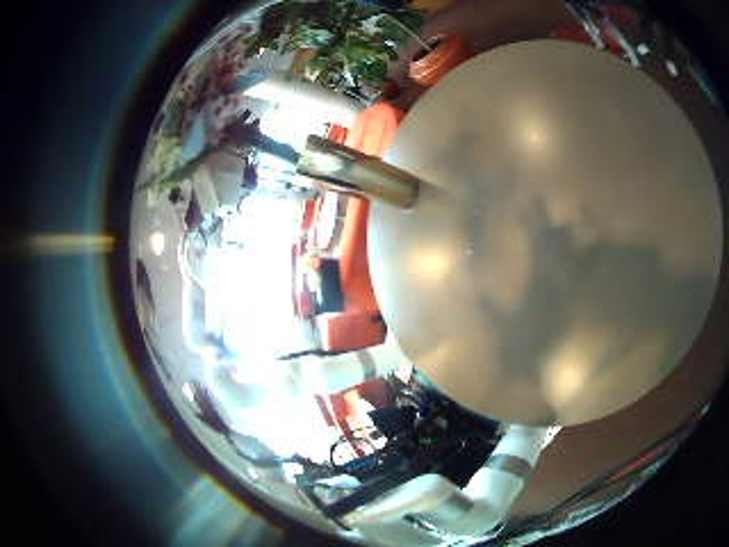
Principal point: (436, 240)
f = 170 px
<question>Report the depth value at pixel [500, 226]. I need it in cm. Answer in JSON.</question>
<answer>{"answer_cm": 27.5}</answer>
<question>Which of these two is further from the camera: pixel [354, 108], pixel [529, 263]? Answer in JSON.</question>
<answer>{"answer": "pixel [354, 108]"}</answer>
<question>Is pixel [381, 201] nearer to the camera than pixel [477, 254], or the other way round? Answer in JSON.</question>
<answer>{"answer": "pixel [477, 254]"}</answer>
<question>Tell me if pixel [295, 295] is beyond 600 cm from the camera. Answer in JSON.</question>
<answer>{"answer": false}</answer>
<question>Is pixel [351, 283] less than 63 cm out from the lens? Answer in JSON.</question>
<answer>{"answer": false}</answer>
